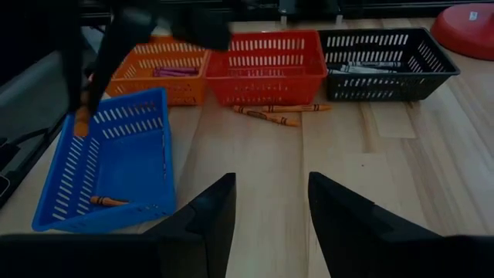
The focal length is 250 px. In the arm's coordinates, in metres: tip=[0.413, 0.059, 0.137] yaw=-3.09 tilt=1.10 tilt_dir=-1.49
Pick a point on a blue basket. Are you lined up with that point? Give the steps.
Blue basket: at (112, 164)
Where the gripper would land, going straight down: (271, 274)
Offset right in the picture ~ -0.184 m
Offset up in the picture ~ 0.121 m
Picture right, in the arm's axes = (cos(yaw), sin(yaw)) = (cos(-3.09), sin(-3.09)) = (-0.999, -0.052)
Picture up, in the arm's axes = (-sin(yaw), cos(yaw)) = (0.052, -0.999)
Move = offset right * picture right + offset up * picture up = -0.184 * (-0.999, -0.052) + 0.121 * (0.052, -0.999) = (0.190, -0.111) m
New position = tip + move = (0.413, 0.059) + (0.190, -0.111) = (0.603, -0.052) m
Length of the move = sqrt(0.190**2 + (-0.111)**2) = 0.220 m
Lined up (within 0.02 m)? 0.220 >= 0.02, so no
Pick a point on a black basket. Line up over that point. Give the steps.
Black basket: at (407, 46)
Where the gripper would land, going straight down: (271, 274)
Offset right in the picture ~ 0.218 m
Offset up in the picture ~ 0.290 m
Picture right, in the arm's axes = (cos(yaw), sin(yaw)) = (cos(-3.09), sin(-3.09)) = (-0.999, -0.052)
Picture up, in the arm's axes = (-sin(yaw), cos(yaw)) = (0.052, -0.999)
Move = offset right * picture right + offset up * picture up = 0.218 * (-0.999, -0.052) + 0.290 * (0.052, -0.999) = (-0.203, -0.301) m
New position = tip + move = (0.413, 0.059) + (-0.203, -0.301) = (0.210, -0.242) m
Length of the move = sqrt((-0.203)**2 + (-0.301)**2) = 0.363 m
Lined up already (within 0.02 m)? 0.363 >= 0.02, so no
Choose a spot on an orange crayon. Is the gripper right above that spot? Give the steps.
Orange crayon: at (283, 120)
Where the gripper would land, going straight down: (271, 274)
Offset right in the picture ~ 0.026 m
Offset up in the picture ~ 0.175 m
Picture right, in the arm's axes = (cos(yaw), sin(yaw)) = (cos(-3.09), sin(-3.09)) = (-0.999, -0.052)
Picture up, in the arm's axes = (-sin(yaw), cos(yaw)) = (0.052, -0.999)
Move = offset right * picture right + offset up * picture up = 0.026 * (-0.999, -0.052) + 0.175 * (0.052, -0.999) = (-0.017, -0.176) m
New position = tip + move = (0.413, 0.059) + (-0.017, -0.176) = (0.396, -0.117) m
Length of the move = sqrt((-0.017)**2 + (-0.176)**2) = 0.177 m
Lined up (within 0.02 m)? 0.177 >= 0.02, so no
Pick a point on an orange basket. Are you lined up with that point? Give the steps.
Orange basket: at (167, 52)
Where the gripper would land, going straight down: (271, 274)
Offset right in the picture ~ -0.149 m
Offset up in the picture ~ 0.314 m
Picture right, in the arm's axes = (cos(yaw), sin(yaw)) = (cos(-3.09), sin(-3.09)) = (-0.999, -0.052)
Picture up, in the arm's axes = (-sin(yaw), cos(yaw)) = (0.052, -0.999)
Move = offset right * picture right + offset up * picture up = -0.149 * (-0.999, -0.052) + 0.314 * (0.052, -0.999) = (0.165, -0.306) m
New position = tip + move = (0.413, 0.059) + (0.165, -0.306) = (0.578, -0.247) m
Length of the move = sqrt(0.165**2 + (-0.306)**2) = 0.348 m
Lined up (within 0.02 m)? 0.348 >= 0.02, so no
